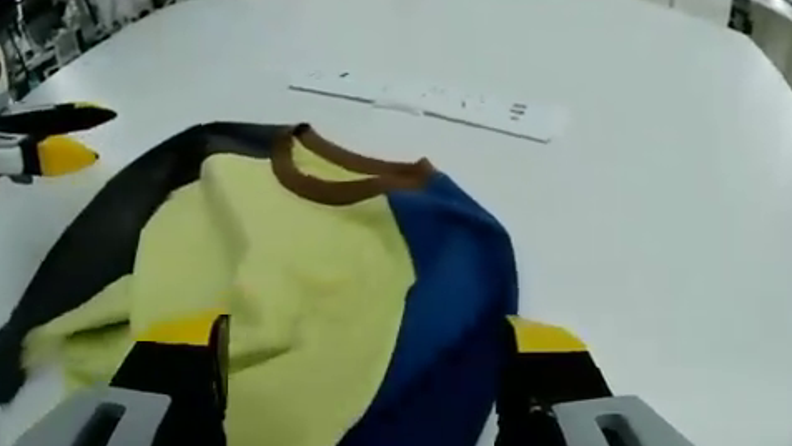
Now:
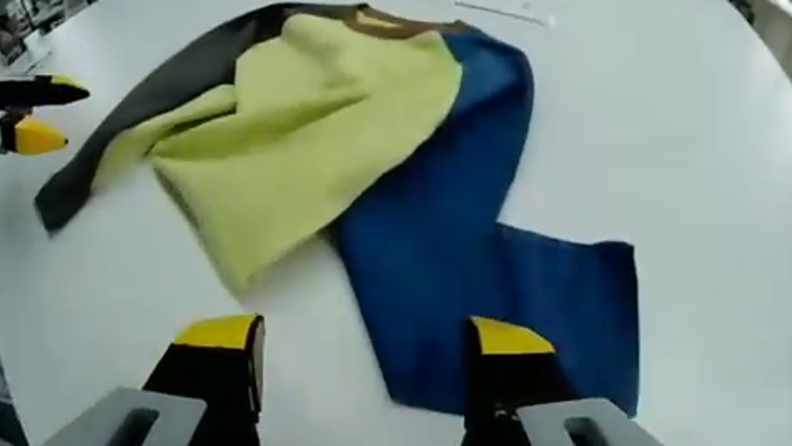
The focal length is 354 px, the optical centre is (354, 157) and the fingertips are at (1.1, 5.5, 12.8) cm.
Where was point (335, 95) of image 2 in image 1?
[247, 340]
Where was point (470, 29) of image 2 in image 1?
[435, 180]
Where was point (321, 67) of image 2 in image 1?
[230, 271]
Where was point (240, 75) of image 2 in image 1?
[139, 262]
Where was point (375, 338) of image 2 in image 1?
out of view
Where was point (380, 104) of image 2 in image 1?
[305, 364]
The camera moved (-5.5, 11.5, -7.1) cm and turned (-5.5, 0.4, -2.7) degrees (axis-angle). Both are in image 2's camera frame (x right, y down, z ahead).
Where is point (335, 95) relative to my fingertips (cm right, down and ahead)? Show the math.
Match in image 1: (247, 340)
Lens distortion: too large to triangulate
Depth ≈ 22.8 cm
Right of the camera = (x - centre x) × depth / focal length = (335 - 354) × 22.8 / 354 = -1.2 cm
Down from the camera = (y - centre y) × depth / focal length = (95 - 157) × 22.8 / 354 = -4.0 cm
From the fingertips = (right, down, depth) - fingertips = (-1.2, -4.0, 22.8) - (1.1, 5.5, 12.8) = (-2.3, -9.5, 10.0) cm
Is that point where the fingertips would close? no
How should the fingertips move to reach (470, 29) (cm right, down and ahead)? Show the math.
Match in image 1: (435, 180)
Lens distortion: too large to triangulate
Depth ≈ 29.3 cm
Right of the camera ≈ 10.4 cm
Down from the camera ≈ -11.6 cm
From the fingertips = (right, down, depth) - fingertips = (10.4, -11.6, 29.3) - (1.1, 5.5, 12.8) = (9.3, -17.1, 16.5) cm
Is that point where the fingertips would close? no
